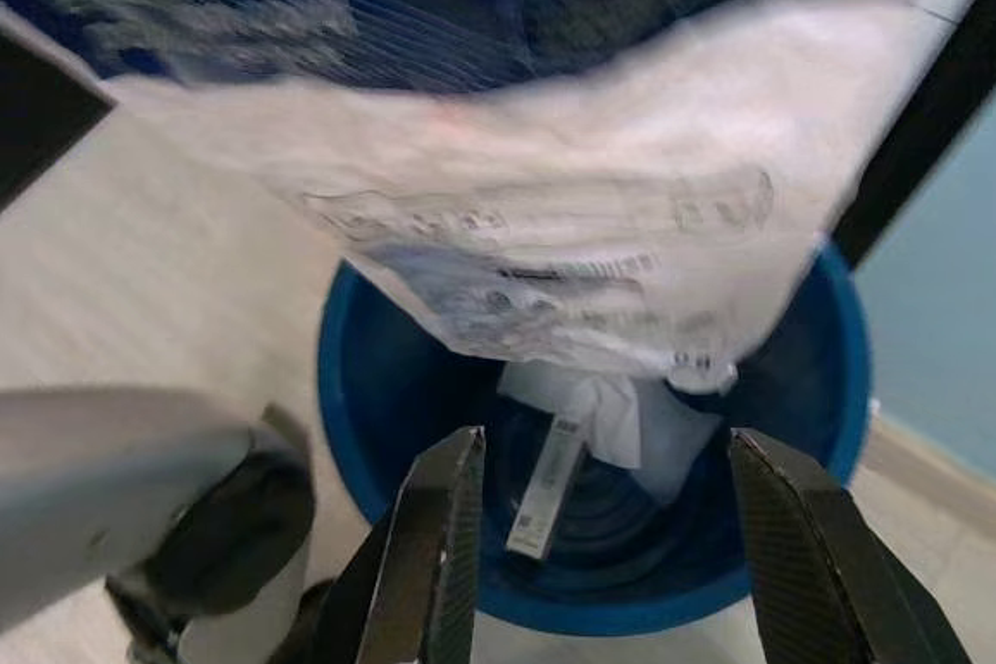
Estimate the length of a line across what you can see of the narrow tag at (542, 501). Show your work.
Real size ≈ 11.8 cm
Opposite edges: (524, 554), (572, 421)
Size in the image = √((572 - 524)² + (554 - 421)²) = 141 px
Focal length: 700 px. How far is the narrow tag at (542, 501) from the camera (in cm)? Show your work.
Distance from the camera = focal length · real size / size in the image = 700 · 11.8 / 141 = 58.6 cm
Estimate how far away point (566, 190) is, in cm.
21.9
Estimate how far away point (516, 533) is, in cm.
57.4
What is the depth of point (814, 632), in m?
0.078
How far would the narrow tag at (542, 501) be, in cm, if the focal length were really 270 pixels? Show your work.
Distance from the camera = focal length · real size / size in the image = 270 · 11.8 / 141 = 22.6 cm
